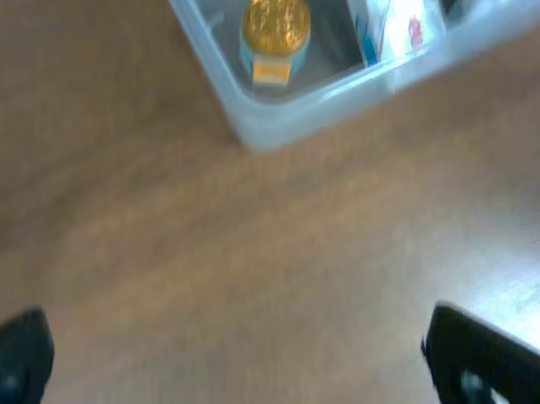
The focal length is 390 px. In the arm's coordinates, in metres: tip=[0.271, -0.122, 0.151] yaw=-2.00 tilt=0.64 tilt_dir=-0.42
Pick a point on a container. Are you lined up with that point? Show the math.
Container: pixel (335, 87)
Going straight down, the gripper lands at: (242, 286)
Gap right in the picture ≈ 0.043 m
Gap up in the picture ≈ 0.094 m
Picture right, in the arm's axes = (cos(yaw), sin(yaw)) = (cos(-2.00), sin(-2.00)) = (-0.416, -0.909)
Picture up, in the arm's axes = (-sin(yaw), cos(yaw)) = (0.909, -0.416)
Move = gap right · picture right + gap up · picture up = 0.043 · (-0.416, -0.909) + 0.094 · (0.909, -0.416) = (0.068, -0.078) m
Target = tip + move = (0.271, -0.122) + (0.068, -0.078) = (0.339, -0.200) m
Length of the move = √(0.068² + (-0.078)²) = 0.103 m
Lined up (within 0.02 m)? 0.103 ≥ 0.02, so no
